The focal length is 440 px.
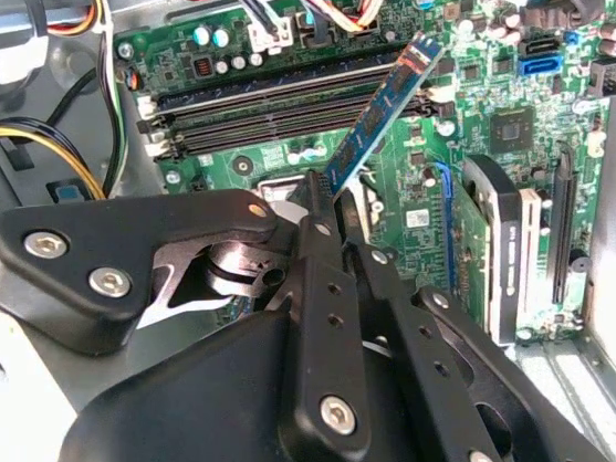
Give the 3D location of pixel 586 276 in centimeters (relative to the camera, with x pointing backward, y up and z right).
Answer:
(-28.6, -2.9, 17.9)

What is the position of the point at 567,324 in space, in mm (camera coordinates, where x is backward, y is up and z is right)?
(-300, -63, 175)

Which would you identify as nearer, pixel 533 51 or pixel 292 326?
pixel 292 326

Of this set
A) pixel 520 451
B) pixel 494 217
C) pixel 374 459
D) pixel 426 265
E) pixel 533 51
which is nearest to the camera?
pixel 374 459

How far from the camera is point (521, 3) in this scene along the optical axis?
138 mm

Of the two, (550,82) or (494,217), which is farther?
(550,82)

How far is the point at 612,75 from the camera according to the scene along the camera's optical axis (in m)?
0.213

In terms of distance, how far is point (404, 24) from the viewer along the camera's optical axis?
21.1 centimetres

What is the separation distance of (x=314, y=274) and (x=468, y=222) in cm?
13.7

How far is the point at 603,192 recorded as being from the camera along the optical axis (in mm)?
251

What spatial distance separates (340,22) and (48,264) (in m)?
0.151

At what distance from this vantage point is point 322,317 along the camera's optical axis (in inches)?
3.44

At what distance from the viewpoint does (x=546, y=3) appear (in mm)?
188

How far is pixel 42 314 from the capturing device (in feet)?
0.228

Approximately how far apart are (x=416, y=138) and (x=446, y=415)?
185 millimetres

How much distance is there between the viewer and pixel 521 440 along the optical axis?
93 mm

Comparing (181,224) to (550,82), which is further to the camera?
(550,82)

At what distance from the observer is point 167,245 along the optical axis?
92 millimetres

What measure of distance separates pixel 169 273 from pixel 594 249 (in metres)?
0.267

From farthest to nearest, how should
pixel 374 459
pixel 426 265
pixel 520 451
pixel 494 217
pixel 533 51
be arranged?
1. pixel 426 265
2. pixel 533 51
3. pixel 494 217
4. pixel 520 451
5. pixel 374 459

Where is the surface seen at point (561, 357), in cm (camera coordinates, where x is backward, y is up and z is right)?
(-29.7, -8.5, 16.9)

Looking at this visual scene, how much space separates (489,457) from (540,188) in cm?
21.3
